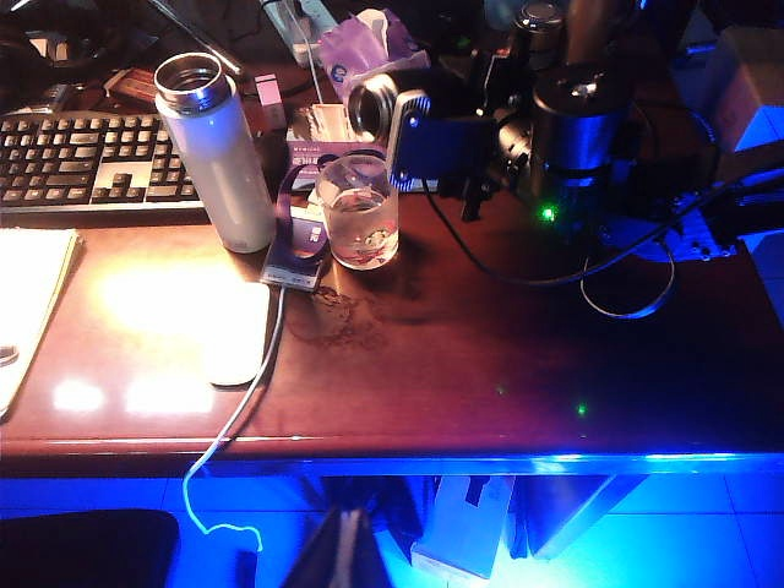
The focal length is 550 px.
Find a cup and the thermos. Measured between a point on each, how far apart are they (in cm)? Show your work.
Cup: pixel (360, 216), depth ~ 51.1 cm
Thermos: pixel (223, 159), depth ~ 49.1 cm
Offset across the image ~ 12.8 cm
Depth offset = 51.1 - 49.1 = 2.0 cm
Distance = sqrt(offset across the image**2 + depth offset**2) = sqrt(12.8**2 + 2.0**2) = 13.0 cm
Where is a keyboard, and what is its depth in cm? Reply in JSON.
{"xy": [86, 165], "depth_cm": 63.8}
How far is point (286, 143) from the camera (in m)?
0.67
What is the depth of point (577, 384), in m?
0.51
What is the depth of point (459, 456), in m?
0.48
